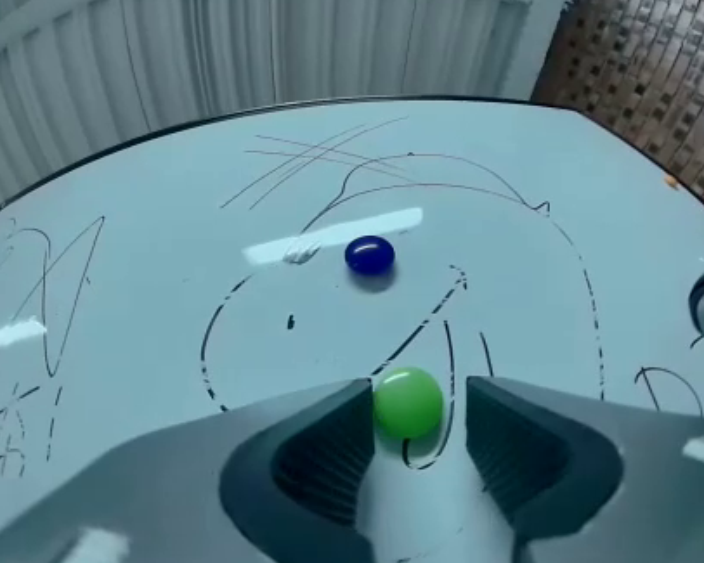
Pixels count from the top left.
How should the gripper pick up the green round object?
Center the jaws on either side of it and close them gently so it doesn't slip or roll away.
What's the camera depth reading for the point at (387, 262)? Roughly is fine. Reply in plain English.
6 in.
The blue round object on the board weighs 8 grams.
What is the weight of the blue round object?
8 grams
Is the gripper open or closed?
It is open.
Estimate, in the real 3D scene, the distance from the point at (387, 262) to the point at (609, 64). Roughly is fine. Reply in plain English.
roughly 54 in
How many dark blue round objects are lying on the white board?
There is one dark blue round object on the board.
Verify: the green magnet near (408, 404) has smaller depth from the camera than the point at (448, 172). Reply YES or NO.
YES
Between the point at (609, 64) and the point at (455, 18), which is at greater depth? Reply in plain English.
The point at (455, 18), by depth.
